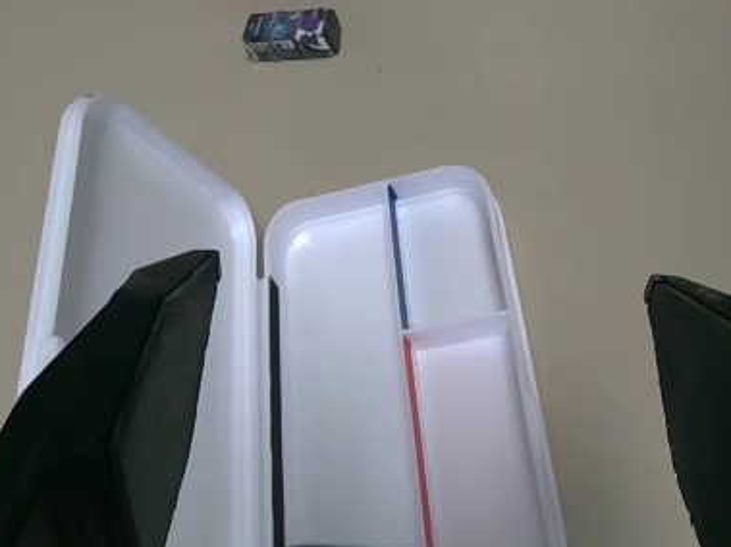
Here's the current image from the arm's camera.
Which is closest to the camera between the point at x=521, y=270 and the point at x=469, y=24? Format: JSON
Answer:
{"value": "point at x=521, y=270"}
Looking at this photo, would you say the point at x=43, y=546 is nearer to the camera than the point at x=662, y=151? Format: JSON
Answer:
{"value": true}
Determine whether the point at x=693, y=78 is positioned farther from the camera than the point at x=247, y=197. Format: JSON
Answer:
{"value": false}
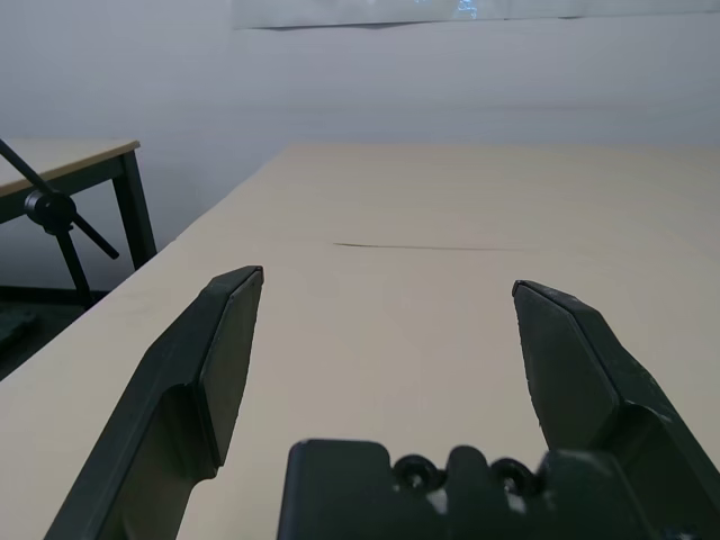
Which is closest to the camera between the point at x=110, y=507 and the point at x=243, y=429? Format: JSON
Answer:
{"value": "point at x=110, y=507"}
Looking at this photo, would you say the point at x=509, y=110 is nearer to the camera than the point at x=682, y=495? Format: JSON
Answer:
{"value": false}
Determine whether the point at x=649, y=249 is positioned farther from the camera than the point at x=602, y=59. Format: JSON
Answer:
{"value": false}
